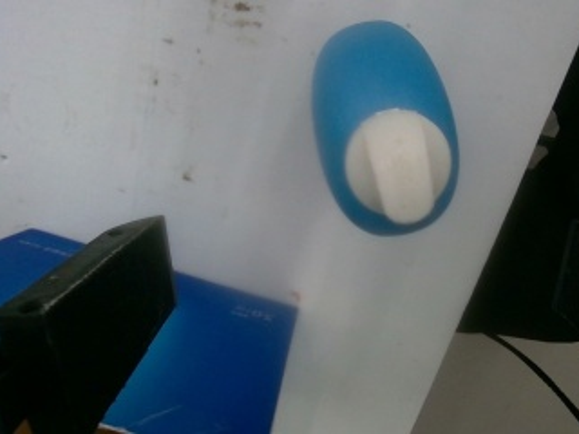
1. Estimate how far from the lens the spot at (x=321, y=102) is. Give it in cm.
14.6
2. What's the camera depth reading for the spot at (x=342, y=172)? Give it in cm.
13.3
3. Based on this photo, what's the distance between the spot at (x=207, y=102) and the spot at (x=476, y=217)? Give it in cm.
23.2
